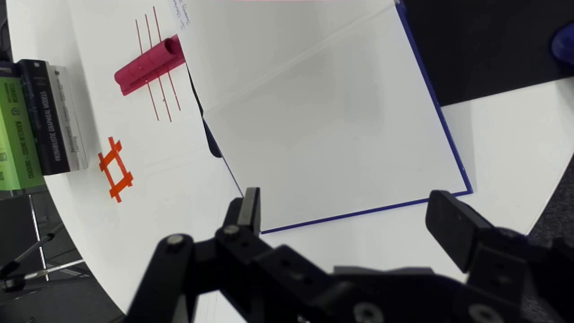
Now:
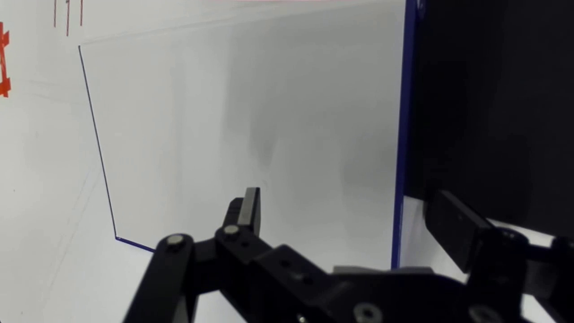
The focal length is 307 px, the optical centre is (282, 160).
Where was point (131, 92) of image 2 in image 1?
[247, 127]
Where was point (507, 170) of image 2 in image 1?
[489, 66]
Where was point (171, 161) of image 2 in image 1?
[288, 157]
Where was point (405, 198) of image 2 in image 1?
[442, 108]
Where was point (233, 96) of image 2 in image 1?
[317, 98]
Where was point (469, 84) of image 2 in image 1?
[448, 33]
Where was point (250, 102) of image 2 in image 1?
[329, 96]
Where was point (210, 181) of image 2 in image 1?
[319, 156]
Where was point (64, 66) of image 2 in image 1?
[175, 142]
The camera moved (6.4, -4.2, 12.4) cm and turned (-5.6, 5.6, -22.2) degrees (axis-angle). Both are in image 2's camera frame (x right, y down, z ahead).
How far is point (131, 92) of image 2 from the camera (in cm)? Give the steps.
In image 1: (247, 127)
Lens distortion: small
Corrected for the turn = (247, 127) rotated by (5.6, -5.6, 22.2) degrees = (238, 79)
Disparity in x = 238 - 131 = 107 px
Pixels from centre = 238 - 282 = -44 px
Depth = (focal length * move right - pixels from centre * move ahead) / disparity = (307 * 6.4 - (-44) * 12.4) / 107 = (1964.8 - (-545.6)) / 107 = 2510.4 / 107 = 23.5 cm
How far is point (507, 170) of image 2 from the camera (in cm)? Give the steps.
In image 1: (489, 66)
Lens distortion: small
Corrected for the turn = (489, 66) rotated by (5.6, -5.6, 22.2) degrees = (477, 117)
Disparity in y = 117 - 170 = -53 px
Pixels from centre = 117 - 160 = -43 px
Depth = (focal length * move down - pixels from centre * move ahead) / disparity = (307 * (-4.2) - (-43) * 12.4) / (-53) = (-1289.4 - (-533.2)) / (-53) = -756.2 / (-53) = 14.3 cm
